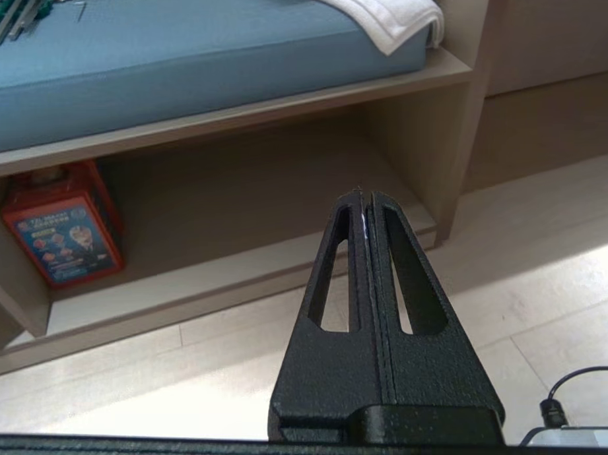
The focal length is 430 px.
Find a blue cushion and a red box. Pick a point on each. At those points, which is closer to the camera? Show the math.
Blue cushion: at (181, 48), depth: about 54.9 cm
Red box: at (57, 218), depth: about 72.0 cm
Comparison: 54.9 < 72.0
Closer: blue cushion
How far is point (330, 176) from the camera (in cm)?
103.4
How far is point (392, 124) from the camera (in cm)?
100.2
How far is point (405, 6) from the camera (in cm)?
60.7
